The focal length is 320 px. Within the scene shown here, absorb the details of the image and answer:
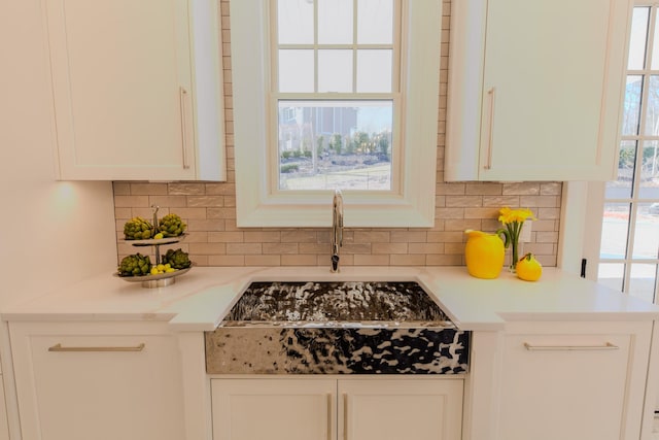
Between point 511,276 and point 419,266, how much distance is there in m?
0.41

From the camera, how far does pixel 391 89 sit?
1.58 meters

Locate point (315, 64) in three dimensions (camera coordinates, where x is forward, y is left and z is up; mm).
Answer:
(1565, 67, 752)

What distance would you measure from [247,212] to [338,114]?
66cm

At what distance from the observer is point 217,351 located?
101 centimetres

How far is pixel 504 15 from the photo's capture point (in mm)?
1229

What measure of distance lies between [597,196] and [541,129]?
63cm

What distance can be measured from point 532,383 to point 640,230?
118cm

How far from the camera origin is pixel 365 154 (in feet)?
5.31

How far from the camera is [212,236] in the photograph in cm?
164

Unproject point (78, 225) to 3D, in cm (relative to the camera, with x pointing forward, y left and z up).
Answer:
(140, 108, -2)

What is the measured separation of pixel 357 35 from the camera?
1.54 meters

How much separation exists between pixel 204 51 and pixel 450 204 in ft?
4.34

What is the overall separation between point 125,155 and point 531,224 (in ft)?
6.17

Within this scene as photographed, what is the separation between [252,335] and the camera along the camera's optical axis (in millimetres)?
1004

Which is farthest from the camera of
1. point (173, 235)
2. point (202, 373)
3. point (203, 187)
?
point (203, 187)

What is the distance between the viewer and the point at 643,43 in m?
1.58

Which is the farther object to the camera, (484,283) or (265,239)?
(265,239)

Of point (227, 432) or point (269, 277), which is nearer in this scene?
point (227, 432)

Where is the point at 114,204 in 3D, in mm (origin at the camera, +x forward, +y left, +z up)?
(1615, 1071, 77)

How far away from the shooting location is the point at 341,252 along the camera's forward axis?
166cm

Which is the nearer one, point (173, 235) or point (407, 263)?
point (173, 235)

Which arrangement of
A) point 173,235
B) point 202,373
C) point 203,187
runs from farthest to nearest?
point 203,187, point 173,235, point 202,373
